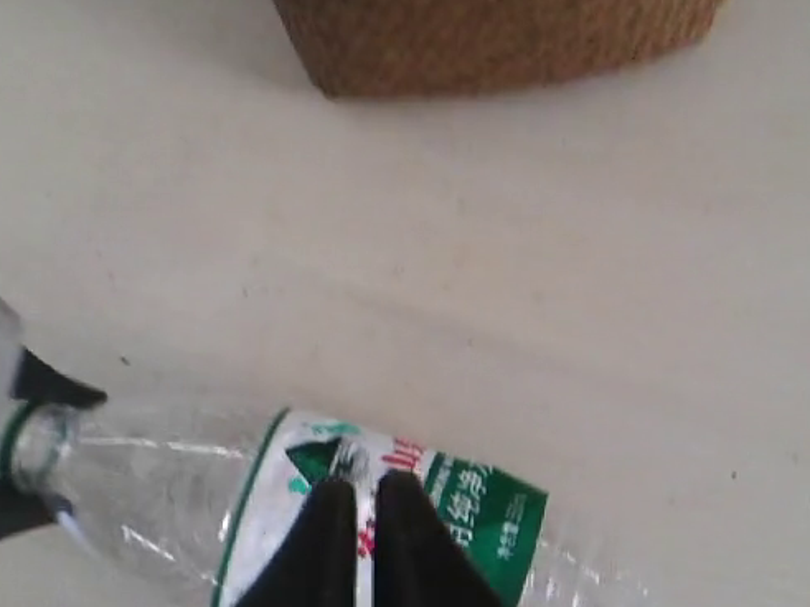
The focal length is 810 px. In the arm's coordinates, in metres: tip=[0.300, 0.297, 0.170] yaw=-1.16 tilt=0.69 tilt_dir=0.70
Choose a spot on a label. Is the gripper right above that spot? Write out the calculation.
Label: at (490, 510)
Where the gripper would land: (469, 556)
Offset right in the picture: about 0.011 m
Offset up in the picture: about 0.013 m
Picture right, in the arm's axes = (cos(yaw), sin(yaw)) = (cos(-1.16), sin(-1.16)) = (0.399, -0.917)
Picture up, in the arm's axes = (-sin(yaw), cos(yaw)) = (0.917, 0.399)
Move = offset right * picture right + offset up * picture up = 0.011 * (0.399, -0.917) + 0.013 * (0.917, 0.399) = (0.016, -0.005) m
New position = tip + move = (0.300, 0.297) + (0.016, -0.005) = (0.316, 0.292) m
Distance to move = sqrt(0.016^2 + (-0.005)^2) = 0.017 m
Lined up (within 0.02 m)? 0.017 < 0.02, so yes
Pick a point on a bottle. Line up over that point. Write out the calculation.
Bottle: at (185, 494)
Where the gripper would land: (469, 556)
Offset right in the picture: about -0.088 m
Offset up in the picture: about 0.019 m
Picture right, in the arm's axes = (cos(yaw), sin(yaw)) = (cos(-1.16), sin(-1.16)) = (0.399, -0.917)
Picture up, in the arm's axes = (-sin(yaw), cos(yaw)) = (0.917, 0.399)
Move = offset right * picture right + offset up * picture up = -0.088 * (0.399, -0.917) + 0.019 * (0.917, 0.399) = (-0.018, 0.088) m
New position = tip + move = (0.300, 0.297) + (-0.018, 0.088) = (0.282, 0.385) m
Distance to move = sqrt((-0.018)^2 + 0.088^2) = 0.090 m
Lined up to begin with (within 0.02 m)? 0.090 >= 0.02, so no
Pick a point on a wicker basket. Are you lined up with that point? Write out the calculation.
Wicker basket: at (380, 23)
Where the gripper would land: (469, 556)
Offset right in the picture: about -0.021 m
Offset up in the picture: about 0.178 m
Picture right, in the arm's axes = (cos(yaw), sin(yaw)) = (cos(-1.16), sin(-1.16)) = (0.399, -0.917)
Picture up, in the arm's axes = (-sin(yaw), cos(yaw)) = (0.917, 0.399)
Move = offset right * picture right + offset up * picture up = -0.021 * (0.399, -0.917) + 0.178 * (0.917, 0.399) = (0.155, 0.090) m
New position = tip + move = (0.300, 0.297) + (0.155, 0.090) = (0.455, 0.387) m
Distance to move = sqrt(0.155^2 + 0.090^2) = 0.179 m
Lined up (within 0.02 m)? 0.179 >= 0.02, so no
